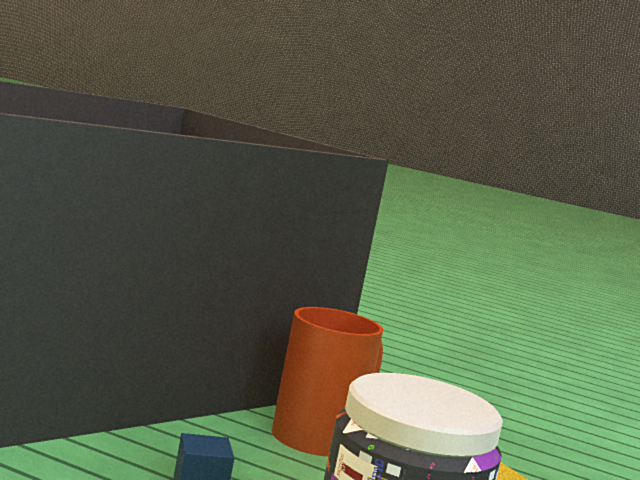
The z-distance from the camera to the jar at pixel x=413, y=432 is 450 millimeters.
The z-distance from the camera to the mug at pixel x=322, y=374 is 697 millimeters.
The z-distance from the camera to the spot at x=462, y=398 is 502 millimeters.
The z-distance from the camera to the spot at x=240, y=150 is 697 millimeters.
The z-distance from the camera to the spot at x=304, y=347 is 702 millimeters.
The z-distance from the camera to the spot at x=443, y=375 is 985 millimeters.
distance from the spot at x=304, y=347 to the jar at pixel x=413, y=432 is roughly 259 millimeters
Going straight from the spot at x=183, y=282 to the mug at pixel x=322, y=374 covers 125 millimeters.
